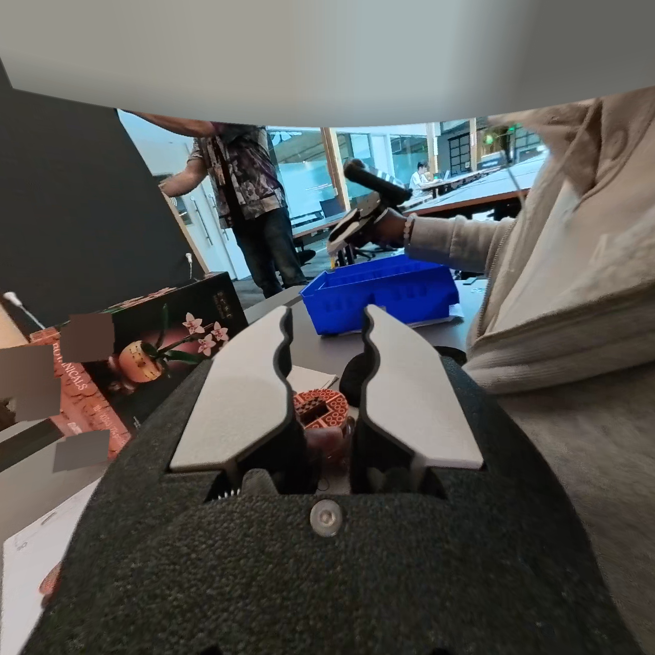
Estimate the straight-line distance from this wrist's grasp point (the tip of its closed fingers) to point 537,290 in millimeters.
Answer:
153

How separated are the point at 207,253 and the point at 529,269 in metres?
5.130

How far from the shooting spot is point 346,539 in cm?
4.7

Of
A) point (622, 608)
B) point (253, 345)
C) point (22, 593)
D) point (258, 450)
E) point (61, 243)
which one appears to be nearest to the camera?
point (258, 450)

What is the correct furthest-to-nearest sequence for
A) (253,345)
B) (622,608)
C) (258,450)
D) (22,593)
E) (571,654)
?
1. (22,593)
2. (622,608)
3. (253,345)
4. (258,450)
5. (571,654)

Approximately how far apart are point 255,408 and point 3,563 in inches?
16.89

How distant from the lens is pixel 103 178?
478 millimetres

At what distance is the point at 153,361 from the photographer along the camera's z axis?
40.5cm

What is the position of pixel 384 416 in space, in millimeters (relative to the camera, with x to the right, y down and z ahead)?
(15, 24, 73)

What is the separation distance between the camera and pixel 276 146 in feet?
16.381

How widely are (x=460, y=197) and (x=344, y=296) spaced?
1.692 m

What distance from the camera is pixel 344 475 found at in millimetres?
279

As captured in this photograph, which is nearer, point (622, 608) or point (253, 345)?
point (253, 345)

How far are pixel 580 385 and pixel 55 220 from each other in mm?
648

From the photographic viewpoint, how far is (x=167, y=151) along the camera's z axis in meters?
3.911

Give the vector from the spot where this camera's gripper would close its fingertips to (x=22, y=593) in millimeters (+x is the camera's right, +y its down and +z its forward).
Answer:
(-275, 248, 103)

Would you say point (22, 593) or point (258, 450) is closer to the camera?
point (258, 450)

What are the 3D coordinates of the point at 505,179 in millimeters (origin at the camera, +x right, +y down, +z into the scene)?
(1324, -1096, 2041)

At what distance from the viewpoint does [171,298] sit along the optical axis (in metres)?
0.417

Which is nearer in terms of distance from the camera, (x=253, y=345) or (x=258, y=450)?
(x=258, y=450)

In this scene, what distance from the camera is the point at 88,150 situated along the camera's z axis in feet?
1.542

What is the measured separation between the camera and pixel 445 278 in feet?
1.555

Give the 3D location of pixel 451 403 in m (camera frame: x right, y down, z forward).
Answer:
(0.034, 0.021, 0.077)

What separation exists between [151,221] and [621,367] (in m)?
0.649

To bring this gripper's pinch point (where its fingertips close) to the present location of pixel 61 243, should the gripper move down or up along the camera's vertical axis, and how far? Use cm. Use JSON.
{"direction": "up", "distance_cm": 12.2}

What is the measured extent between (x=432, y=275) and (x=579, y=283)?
35.4cm

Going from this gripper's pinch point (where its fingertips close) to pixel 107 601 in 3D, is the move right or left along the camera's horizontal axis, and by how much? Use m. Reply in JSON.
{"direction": "left", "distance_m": 0.033}
